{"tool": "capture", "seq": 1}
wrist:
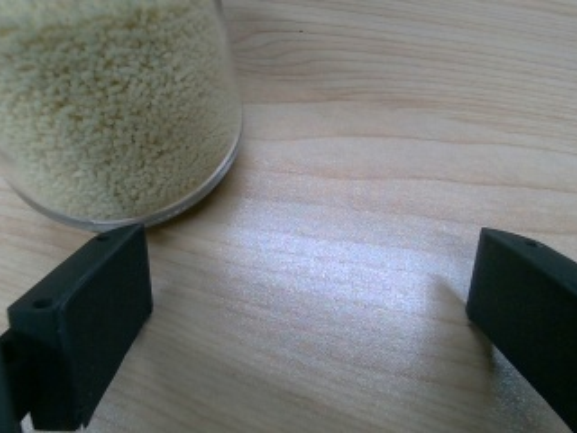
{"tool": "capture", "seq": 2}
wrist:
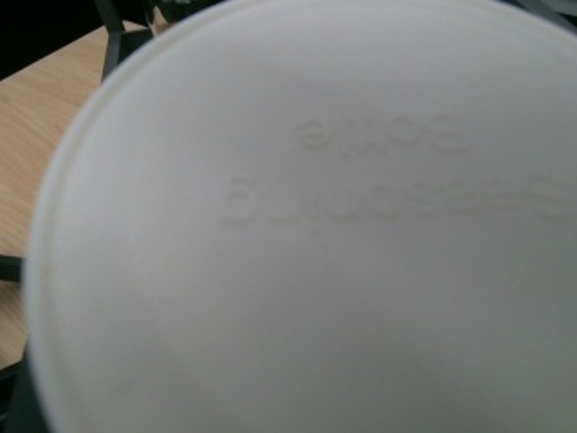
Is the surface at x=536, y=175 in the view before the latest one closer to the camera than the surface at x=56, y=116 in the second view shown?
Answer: yep
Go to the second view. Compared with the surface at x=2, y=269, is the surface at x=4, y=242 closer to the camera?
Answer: nope
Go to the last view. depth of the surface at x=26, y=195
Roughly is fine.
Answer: 0.37 meters
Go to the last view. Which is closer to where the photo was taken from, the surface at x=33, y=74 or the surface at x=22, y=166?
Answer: the surface at x=22, y=166
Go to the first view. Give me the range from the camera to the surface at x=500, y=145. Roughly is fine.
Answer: 0.10 meters
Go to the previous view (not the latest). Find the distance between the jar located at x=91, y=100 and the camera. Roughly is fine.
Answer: 0.05 meters
